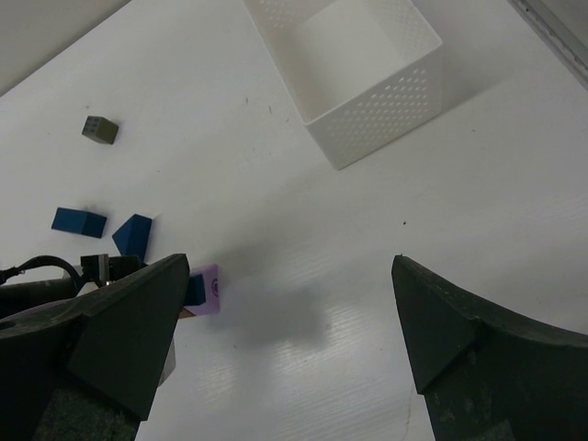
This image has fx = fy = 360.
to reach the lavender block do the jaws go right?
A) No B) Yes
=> A)
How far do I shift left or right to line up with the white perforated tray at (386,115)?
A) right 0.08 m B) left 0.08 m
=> A)
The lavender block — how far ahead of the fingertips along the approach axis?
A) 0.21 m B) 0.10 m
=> B)
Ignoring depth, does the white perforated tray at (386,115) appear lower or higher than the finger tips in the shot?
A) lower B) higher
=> B)
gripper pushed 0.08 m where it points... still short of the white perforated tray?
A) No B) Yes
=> B)
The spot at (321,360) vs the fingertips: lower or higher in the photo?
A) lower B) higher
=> A)
